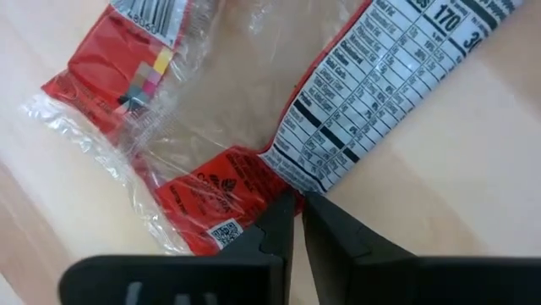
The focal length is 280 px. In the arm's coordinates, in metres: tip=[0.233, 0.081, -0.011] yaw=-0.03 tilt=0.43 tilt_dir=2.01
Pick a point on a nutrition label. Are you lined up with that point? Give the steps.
Nutrition label: pixel (345, 100)
Spot straight below the gripper: (301, 202)
Gap right in the image ≈ 0.016 m
Gap up in the image ≈ 0.037 m
Image right, in the arm's axes = (cos(yaw), sin(yaw)) = (cos(-0.03), sin(-0.03)) = (1.000, -0.030)
Image up, in the arm's axes = (-sin(yaw), cos(yaw)) = (0.030, 1.000)
Move = gap right · image right + gap up · image up = 0.016 · (1.000, -0.030) + 0.037 · (0.030, 1.000) = (0.017, 0.037) m
Target = tip + move = (0.233, 0.081) + (0.017, 0.037) = (0.250, 0.118) m
Length of the move = √(0.017² + 0.037²) = 0.041 m
Lined up (within 0.02 m)? 0.041 ≥ 0.02, so no
